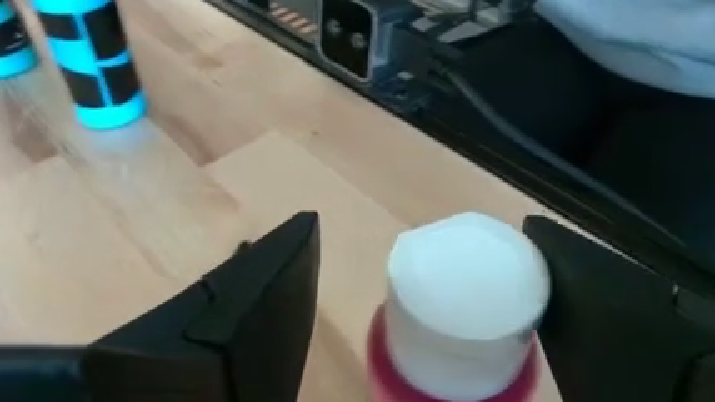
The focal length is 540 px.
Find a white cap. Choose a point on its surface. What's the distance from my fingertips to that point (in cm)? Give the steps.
Where the fingertips would meet: pixel (425, 248), depth ≈ 11.0 cm
White cap: pixel (465, 267), depth ≈ 8.8 cm
Forward = object depth − fingertip depth = 8.8 − 11.0 = -2.2 cm
Right of the fingertips ≈ 0.5 cm
Down from the fingertips ≈ 0.0 cm
Distance = √(forward² + right² + down²) = √((-2.2)² + 0.5² + 0.0²) = 2.3 cm
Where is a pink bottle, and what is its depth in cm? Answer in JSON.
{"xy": [455, 369], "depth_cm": 8.6}
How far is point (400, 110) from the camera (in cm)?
28.5
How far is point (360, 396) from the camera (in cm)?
17.2
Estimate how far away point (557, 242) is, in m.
0.090
